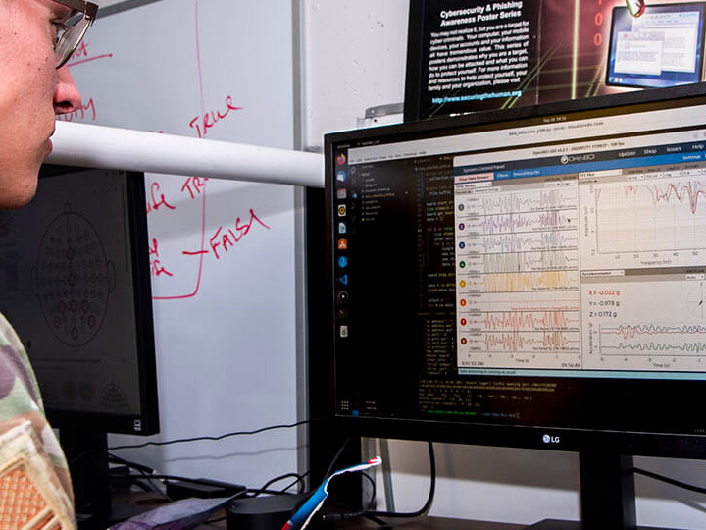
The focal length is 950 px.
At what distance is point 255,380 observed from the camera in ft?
5.38

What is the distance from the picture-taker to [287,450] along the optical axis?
1.60 meters

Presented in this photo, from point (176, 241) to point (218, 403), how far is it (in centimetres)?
32

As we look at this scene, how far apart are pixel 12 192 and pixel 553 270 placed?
0.60 metres

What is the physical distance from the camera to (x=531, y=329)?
3.62ft

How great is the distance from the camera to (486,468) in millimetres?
1366

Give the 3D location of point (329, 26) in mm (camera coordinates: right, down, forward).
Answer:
(-39, -405, 1627)

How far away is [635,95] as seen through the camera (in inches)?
40.9

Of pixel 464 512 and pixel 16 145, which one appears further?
pixel 464 512

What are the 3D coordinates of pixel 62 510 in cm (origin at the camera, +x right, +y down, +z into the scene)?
(-15, 13, 48)

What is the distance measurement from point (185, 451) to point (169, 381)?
0.45 ft

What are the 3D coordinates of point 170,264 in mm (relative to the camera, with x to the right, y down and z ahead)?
(-345, -1, 1795)

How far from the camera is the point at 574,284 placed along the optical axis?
108cm

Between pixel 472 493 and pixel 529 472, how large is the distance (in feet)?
0.33

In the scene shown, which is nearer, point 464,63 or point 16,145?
point 16,145

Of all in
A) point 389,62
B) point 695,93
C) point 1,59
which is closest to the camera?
point 1,59

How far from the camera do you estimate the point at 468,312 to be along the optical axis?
3.77 feet

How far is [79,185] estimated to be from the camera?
139cm

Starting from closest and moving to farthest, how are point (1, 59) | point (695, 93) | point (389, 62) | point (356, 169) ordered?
point (1, 59) < point (695, 93) < point (356, 169) < point (389, 62)

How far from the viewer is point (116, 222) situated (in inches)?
53.2

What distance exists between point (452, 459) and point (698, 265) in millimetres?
530

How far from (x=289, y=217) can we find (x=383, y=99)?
0.26 m

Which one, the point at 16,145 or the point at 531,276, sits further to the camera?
the point at 531,276
